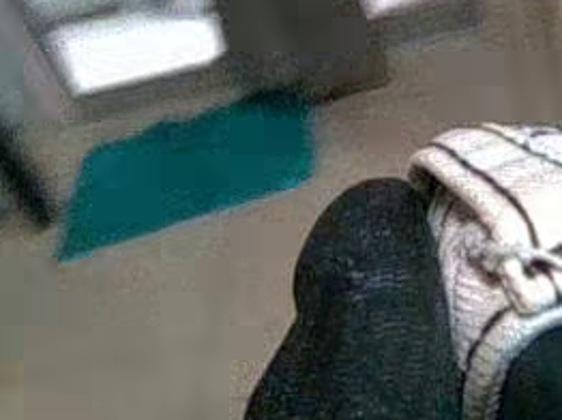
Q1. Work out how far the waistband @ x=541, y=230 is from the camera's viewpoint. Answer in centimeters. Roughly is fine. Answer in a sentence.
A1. Its depth is about 7 cm.

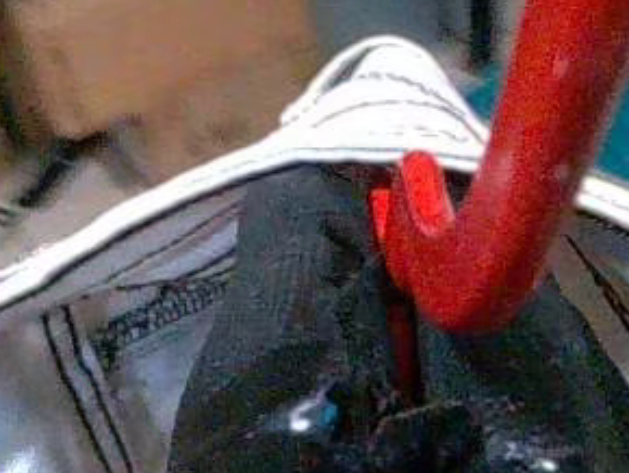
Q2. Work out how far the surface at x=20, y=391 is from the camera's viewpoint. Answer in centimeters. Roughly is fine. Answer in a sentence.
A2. Its depth is about 13 cm.

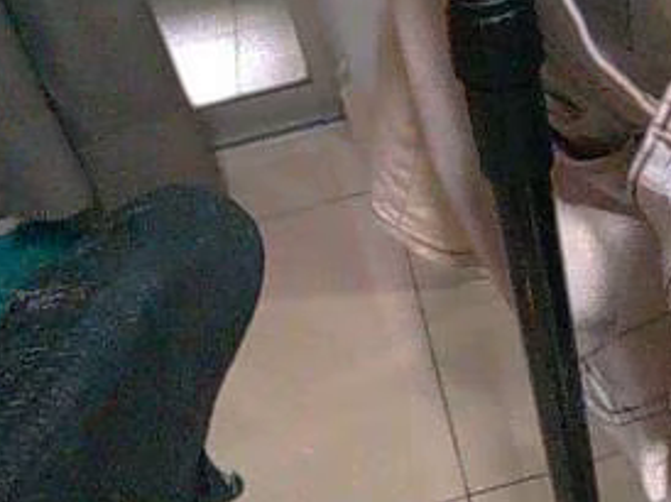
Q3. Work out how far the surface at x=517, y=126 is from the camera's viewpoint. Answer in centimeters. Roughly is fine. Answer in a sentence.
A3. Its depth is about 36 cm.

